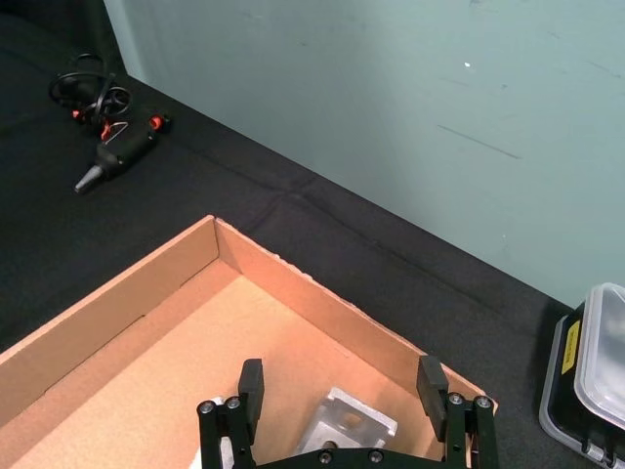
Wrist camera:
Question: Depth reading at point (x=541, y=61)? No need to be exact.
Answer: About 43 cm

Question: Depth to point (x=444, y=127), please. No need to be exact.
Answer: About 54 cm

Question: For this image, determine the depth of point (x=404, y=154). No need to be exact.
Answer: About 61 cm

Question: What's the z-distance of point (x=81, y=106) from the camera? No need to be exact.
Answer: About 35 cm

